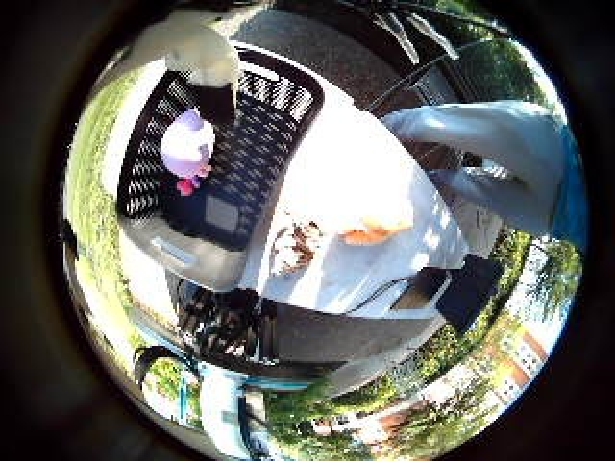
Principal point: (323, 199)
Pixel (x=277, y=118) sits 0.266 metres from the camera.
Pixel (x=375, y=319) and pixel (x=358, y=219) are 1.649 metres apart.
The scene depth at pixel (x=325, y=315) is 1.121 metres.
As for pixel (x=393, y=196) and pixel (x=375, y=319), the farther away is pixel (x=375, y=319).
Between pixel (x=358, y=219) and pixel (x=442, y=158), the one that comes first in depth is pixel (x=358, y=219).
